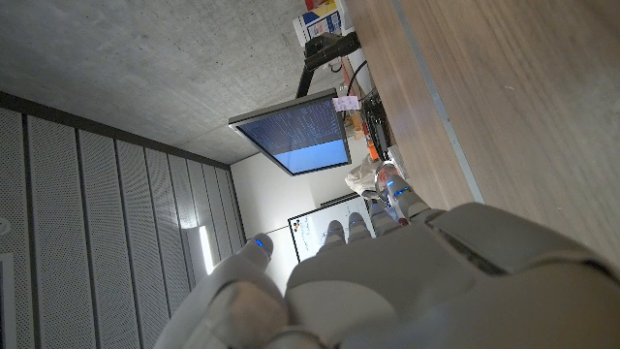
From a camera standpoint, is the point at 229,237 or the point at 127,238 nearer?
the point at 127,238

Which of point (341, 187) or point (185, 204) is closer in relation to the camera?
point (185, 204)

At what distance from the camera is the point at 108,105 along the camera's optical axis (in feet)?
4.180

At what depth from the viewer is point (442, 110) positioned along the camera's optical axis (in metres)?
0.254

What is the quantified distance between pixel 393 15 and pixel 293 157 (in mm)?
756

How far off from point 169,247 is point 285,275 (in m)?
1.122

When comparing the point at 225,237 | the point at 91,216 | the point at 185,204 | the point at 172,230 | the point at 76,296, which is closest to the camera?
the point at 76,296

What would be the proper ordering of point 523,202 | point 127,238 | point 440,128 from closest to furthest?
point 523,202, point 440,128, point 127,238

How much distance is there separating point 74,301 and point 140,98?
3.383 ft

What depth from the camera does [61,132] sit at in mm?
1191

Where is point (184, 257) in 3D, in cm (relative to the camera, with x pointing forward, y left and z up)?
(167.4, 98.6, -51.6)

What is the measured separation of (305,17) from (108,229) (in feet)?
4.928

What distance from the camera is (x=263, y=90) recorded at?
1552 millimetres

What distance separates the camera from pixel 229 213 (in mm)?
2354

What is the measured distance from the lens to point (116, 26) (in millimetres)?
908

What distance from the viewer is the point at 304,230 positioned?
6.754 feet

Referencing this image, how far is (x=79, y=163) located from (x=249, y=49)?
3.729 feet

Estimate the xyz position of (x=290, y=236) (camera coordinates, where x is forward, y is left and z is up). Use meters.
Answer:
(2.315, 0.226, -0.503)

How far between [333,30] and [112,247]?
5.280 feet

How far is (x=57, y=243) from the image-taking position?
1.038 m

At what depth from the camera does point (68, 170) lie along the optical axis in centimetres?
116.7

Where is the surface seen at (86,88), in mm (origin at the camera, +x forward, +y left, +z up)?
(1134, 1185, 469)

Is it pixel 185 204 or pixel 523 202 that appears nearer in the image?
pixel 523 202
